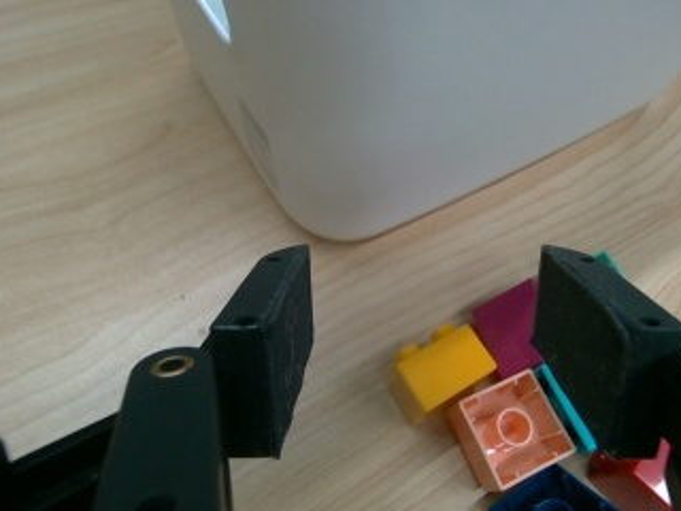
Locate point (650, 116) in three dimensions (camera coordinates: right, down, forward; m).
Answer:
(0.189, -0.085, 0.266)

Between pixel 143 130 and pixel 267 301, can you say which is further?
pixel 143 130

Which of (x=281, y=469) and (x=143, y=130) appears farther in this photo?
(x=143, y=130)

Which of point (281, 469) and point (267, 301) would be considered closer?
point (267, 301)

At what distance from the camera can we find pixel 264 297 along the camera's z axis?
81 mm

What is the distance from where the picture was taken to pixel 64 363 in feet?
0.617

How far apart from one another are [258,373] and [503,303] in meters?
0.132

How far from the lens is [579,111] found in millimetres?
208

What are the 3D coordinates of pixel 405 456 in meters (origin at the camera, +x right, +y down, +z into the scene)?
(0.025, 0.076, 0.173)

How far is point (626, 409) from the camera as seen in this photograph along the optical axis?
0.070 meters

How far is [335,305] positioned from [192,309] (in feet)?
0.196

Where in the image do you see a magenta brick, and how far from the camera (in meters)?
[507,320], 0.178 meters

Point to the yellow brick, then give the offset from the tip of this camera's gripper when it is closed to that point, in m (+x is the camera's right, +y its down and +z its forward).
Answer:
(443, 369), offset (0.017, 0.032, 0.046)

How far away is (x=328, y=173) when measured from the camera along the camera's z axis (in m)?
0.161

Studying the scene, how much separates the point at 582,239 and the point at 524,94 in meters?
0.093

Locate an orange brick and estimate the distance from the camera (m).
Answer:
(511,422), 0.164 m

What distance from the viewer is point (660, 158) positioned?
0.249 m

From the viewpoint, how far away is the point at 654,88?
23.6cm

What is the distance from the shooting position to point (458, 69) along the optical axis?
0.134 m

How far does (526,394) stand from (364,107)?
4.61 inches
